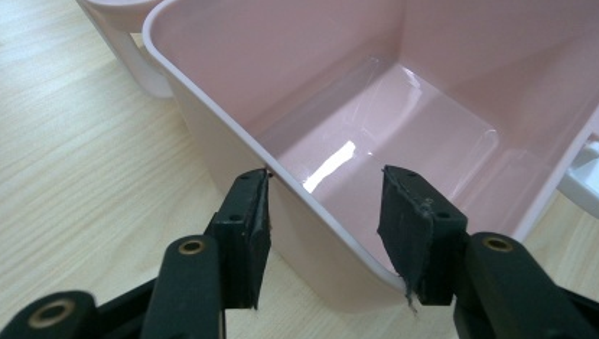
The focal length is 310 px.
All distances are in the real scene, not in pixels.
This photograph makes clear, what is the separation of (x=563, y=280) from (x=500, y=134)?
11.6 cm

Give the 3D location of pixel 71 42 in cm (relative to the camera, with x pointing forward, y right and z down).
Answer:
(29.7, -21.6, -12.1)

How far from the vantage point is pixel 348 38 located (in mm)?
254

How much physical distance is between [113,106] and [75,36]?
0.102 m

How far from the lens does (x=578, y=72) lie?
0.640 ft

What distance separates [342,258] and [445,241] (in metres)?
0.031

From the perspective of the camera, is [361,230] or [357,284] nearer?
[357,284]

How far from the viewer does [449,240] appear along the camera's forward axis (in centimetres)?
6.9

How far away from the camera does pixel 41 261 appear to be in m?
0.201

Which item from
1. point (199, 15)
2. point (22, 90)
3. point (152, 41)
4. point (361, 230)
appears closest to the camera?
point (152, 41)

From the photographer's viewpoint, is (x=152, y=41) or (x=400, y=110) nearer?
(x=152, y=41)

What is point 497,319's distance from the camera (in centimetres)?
5.2

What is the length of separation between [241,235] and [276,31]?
15.3 cm

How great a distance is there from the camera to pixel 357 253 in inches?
3.11

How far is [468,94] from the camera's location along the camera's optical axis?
0.869 ft

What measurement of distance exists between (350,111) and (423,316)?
0.533 feet

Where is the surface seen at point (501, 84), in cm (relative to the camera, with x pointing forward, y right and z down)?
(23.7, 15.5, -6.5)

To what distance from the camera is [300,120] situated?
259mm

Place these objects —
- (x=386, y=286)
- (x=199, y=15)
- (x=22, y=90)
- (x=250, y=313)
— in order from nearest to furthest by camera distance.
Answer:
(x=386, y=286), (x=199, y=15), (x=250, y=313), (x=22, y=90)

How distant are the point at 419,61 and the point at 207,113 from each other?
23.8cm

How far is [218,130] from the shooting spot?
0.109 m

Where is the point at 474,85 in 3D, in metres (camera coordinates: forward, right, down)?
(0.256, 0.144, -0.069)

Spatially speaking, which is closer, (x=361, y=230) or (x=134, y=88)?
(x=361, y=230)
